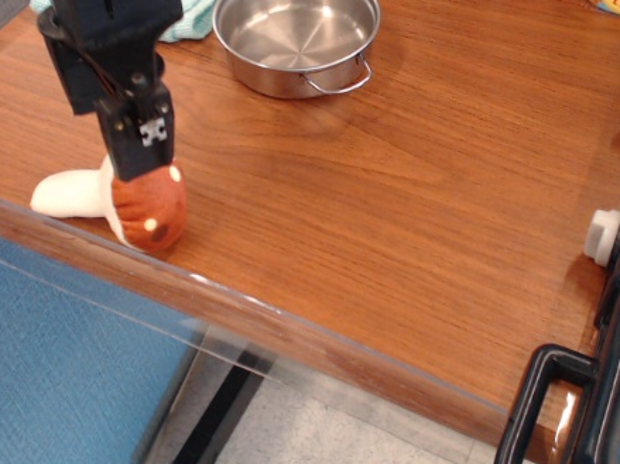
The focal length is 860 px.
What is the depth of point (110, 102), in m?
0.35
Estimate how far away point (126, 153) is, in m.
0.37
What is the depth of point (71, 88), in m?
0.41
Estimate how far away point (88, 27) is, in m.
0.35
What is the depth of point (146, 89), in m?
0.34
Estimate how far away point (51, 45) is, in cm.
39.5
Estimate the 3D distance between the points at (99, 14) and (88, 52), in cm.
1.7
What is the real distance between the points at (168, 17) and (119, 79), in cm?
4.3
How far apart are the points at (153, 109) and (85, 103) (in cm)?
8.4
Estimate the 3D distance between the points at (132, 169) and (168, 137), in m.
0.02
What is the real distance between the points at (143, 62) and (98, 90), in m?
0.09
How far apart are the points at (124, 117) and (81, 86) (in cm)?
7.4
